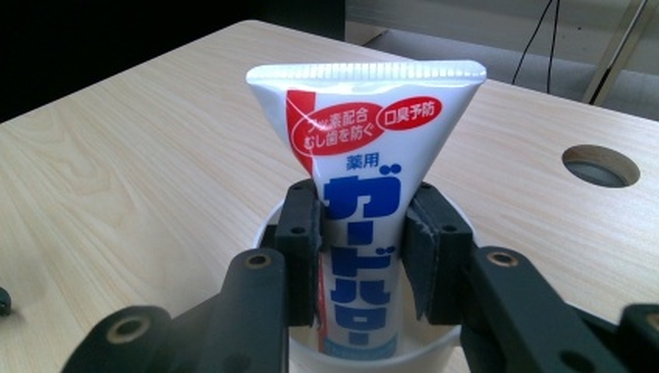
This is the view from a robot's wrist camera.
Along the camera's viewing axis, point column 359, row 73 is 0.087 m out.
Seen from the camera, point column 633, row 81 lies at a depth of 1.119 m.
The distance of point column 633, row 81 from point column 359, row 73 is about 1.476 m.
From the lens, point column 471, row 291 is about 0.071 m away.
